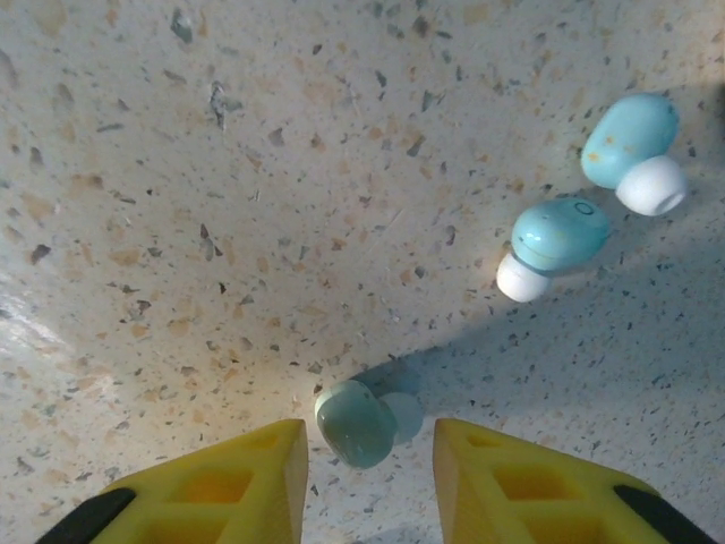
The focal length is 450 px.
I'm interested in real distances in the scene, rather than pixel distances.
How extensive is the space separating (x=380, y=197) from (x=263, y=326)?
0.035m

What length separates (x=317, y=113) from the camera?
78mm

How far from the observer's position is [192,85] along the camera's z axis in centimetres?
7.0

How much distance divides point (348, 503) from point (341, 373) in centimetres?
4.4

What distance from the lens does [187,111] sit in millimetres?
71

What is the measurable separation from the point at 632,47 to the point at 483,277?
61 mm

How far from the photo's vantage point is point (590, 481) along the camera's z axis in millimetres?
63

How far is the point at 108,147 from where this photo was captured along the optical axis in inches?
2.71

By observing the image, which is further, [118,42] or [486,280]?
[486,280]

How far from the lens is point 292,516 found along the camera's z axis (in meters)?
0.077

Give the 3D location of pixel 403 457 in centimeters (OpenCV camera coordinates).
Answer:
(1.1, 5.0, 12.2)

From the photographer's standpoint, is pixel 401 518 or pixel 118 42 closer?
pixel 118 42

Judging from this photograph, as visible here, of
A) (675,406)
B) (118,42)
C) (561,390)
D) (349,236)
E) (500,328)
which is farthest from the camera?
(675,406)

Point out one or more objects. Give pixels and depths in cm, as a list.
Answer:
- pale green earbud (357, 423): 9.8 cm

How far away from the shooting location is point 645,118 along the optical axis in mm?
92

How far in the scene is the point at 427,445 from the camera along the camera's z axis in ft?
0.405

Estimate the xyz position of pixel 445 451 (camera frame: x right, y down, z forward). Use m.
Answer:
(0.015, 0.032, 0.080)
